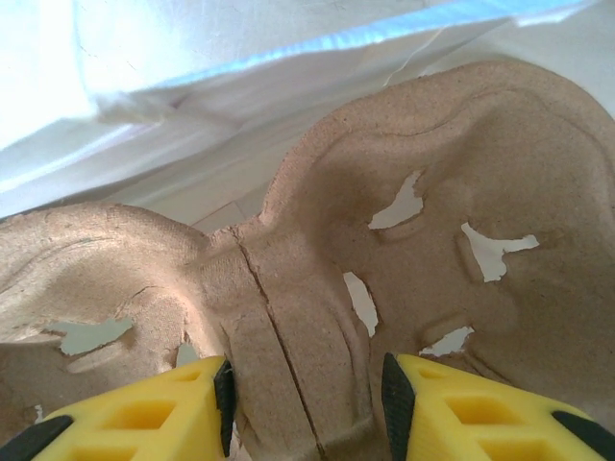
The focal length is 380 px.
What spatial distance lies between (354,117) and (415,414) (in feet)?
0.209

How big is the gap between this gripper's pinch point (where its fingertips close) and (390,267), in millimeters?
41

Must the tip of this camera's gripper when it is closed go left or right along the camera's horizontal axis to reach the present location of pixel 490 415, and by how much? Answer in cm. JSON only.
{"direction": "right", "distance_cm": 3.3}

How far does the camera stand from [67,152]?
320 mm

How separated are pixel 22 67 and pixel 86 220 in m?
0.317

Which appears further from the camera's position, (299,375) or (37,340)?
(37,340)

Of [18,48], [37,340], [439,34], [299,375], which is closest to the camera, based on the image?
[299,375]

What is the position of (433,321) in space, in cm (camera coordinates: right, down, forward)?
(4.0, 2.7, 11.6)

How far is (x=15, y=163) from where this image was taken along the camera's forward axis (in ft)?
1.066

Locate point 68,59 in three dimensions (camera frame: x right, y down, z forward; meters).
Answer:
(-0.193, -0.142, 0.307)

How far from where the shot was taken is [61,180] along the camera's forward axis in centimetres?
32.4

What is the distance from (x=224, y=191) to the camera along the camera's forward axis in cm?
31.1

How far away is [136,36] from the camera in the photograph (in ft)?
0.985

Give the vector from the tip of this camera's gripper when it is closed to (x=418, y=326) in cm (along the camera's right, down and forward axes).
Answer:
(3.4, -0.6, 2.3)

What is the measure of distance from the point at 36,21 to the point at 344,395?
1.236ft

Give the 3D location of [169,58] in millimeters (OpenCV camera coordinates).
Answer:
(-107, -140, 301)

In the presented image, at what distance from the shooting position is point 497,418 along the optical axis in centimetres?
6.7

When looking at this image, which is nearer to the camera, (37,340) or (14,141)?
(37,340)

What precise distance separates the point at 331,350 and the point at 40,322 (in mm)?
85

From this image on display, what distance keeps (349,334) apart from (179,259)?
44mm

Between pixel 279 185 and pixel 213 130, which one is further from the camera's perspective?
pixel 213 130

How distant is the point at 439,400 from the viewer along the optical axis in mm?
66

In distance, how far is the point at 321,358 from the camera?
0.281 ft

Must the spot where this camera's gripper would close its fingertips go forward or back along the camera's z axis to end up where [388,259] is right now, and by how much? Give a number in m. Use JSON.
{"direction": "forward", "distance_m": 0.021}

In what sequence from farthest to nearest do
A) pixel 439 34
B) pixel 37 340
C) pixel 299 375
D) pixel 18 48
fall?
pixel 18 48
pixel 439 34
pixel 37 340
pixel 299 375

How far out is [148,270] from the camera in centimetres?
10.2

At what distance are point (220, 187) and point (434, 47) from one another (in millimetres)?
194
